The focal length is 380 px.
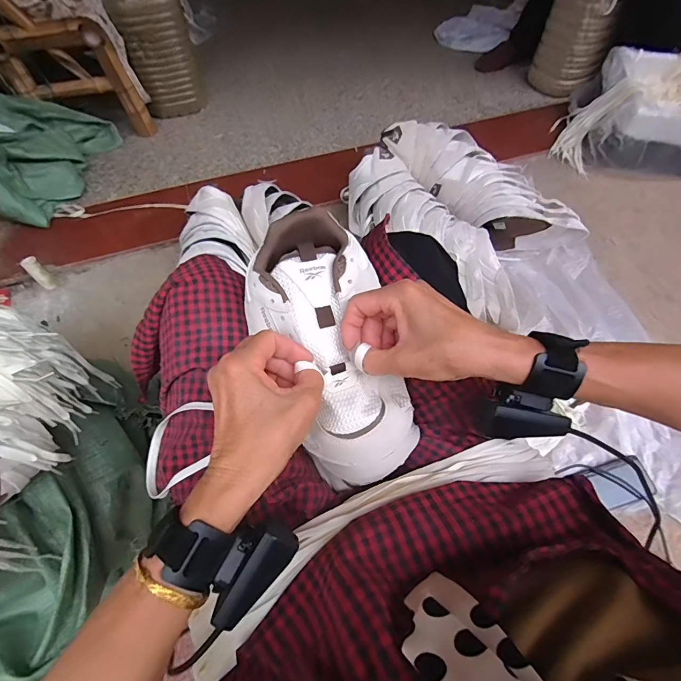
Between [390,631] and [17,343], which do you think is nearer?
[390,631]

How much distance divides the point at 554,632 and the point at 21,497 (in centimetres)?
53.7

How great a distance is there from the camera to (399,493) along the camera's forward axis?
320 mm

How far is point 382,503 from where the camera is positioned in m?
0.310

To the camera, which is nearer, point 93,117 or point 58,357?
point 58,357

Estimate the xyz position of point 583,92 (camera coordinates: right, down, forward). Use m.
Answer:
(0.669, -0.683, 1.082)

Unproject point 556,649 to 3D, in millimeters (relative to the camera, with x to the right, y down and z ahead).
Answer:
(103, 147, 181)

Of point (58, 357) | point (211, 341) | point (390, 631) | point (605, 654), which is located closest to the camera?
point (605, 654)

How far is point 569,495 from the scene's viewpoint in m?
0.291

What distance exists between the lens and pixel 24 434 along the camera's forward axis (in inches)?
14.41

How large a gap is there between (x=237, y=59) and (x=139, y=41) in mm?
487

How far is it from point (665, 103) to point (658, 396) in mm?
1131

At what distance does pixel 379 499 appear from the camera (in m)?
0.324

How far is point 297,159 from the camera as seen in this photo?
110.5 centimetres

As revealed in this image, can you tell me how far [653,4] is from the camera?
109.1 cm

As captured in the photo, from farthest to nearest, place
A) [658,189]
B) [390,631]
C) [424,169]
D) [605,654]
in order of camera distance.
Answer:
[658,189] → [424,169] → [390,631] → [605,654]

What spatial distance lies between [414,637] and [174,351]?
0.290 metres

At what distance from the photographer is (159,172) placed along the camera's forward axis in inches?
42.14

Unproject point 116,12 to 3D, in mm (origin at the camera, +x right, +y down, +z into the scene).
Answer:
(-589, -862, 1008)

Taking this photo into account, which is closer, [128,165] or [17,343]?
[17,343]

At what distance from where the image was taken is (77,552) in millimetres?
444

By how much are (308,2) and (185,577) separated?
271.5 centimetres

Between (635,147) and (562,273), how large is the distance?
0.409 meters
